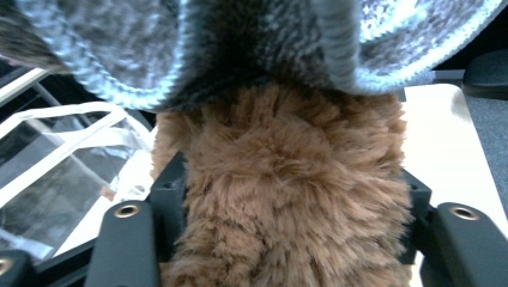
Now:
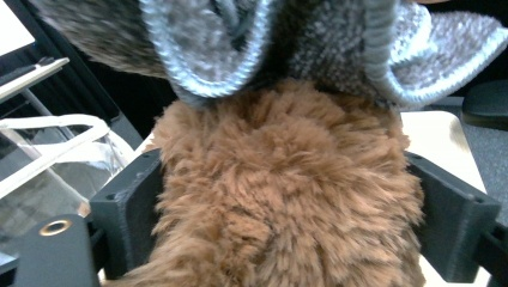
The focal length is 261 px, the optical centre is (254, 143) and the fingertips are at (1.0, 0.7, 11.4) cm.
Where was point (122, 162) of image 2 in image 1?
[140, 143]
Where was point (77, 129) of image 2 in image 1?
[96, 116]
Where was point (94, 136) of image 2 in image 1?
[111, 122]
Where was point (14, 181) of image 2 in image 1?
[41, 167]
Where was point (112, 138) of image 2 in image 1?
[129, 121]
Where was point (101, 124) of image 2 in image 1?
[118, 110]
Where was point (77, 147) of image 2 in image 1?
[96, 133]
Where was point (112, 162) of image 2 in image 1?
[130, 144]
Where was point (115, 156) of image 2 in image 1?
[133, 138]
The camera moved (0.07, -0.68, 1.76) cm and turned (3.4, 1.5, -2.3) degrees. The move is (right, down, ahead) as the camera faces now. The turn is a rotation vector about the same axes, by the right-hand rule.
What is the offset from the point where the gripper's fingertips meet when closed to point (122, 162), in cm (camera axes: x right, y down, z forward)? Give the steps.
Same point in image 1: (140, 143)
Lens distortion: small
Without the rotation = (140, 143) rotated by (-3.4, -1.5, 2.3) degrees = (131, 154)
Shift in x = 131 - 122 = 9 px, too small to triangulate
Depth: about 27.3 cm
Right of the camera = (x - centre x) * depth / focal length = (122 - 254) * 27.3 / 261 = -13.8 cm
Down from the camera = (y - centre y) * depth / focal length = (162 - 143) * 27.3 / 261 = 2.0 cm
From the fingertips = (right, down, depth) - fingertips = (-13.8, 2.0, 27.3) - (1.0, 0.7, 11.4) = (-14.8, 1.3, 15.9) cm
If I closed now, would that point be between the fingertips? no
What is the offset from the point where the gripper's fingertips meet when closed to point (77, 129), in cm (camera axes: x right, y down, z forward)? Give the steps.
Same point in image 1: (96, 116)
Lens distortion: small
Without the rotation = (96, 116) rotated by (-3.4, -1.5, 2.3) degrees = (88, 125)
Shift in x = 88 - 77 = 11 px
Pixels from centre = 88 - 254 = -166 px
Depth = (focal length * move right - pixels from centre * move ahead) / shift = (261 * 0.07 - (-166) * 1.76) / 11 = (18.27 - (-292.16)) / 11 = 310.43 / 11 = 28.2 cm
Right of the camera: about -19.3 cm
Down from the camera: about -1.5 cm
From the fingertips = (right, down, depth) - fingertips = (-19.3, -1.5, 28.2) - (1.0, 0.7, 11.4) = (-20.3, -2.2, 16.8) cm
If I closed now, would that point be between the fingertips? no
